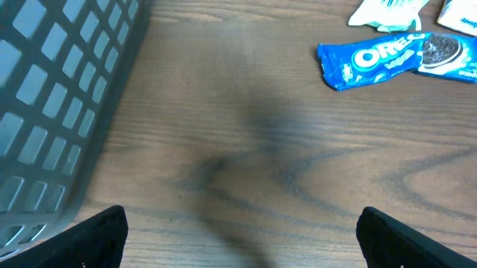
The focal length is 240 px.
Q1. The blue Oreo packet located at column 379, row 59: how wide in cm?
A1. Approx. 4.9 centimeters.

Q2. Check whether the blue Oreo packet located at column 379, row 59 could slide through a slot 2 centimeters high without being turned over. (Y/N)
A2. N.

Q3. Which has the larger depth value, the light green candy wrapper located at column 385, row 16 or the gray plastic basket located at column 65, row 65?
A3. The light green candy wrapper.

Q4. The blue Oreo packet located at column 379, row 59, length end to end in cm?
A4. Approx. 10.4 centimeters.

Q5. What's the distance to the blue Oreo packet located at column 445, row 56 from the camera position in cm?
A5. Approx. 25.9 centimeters.

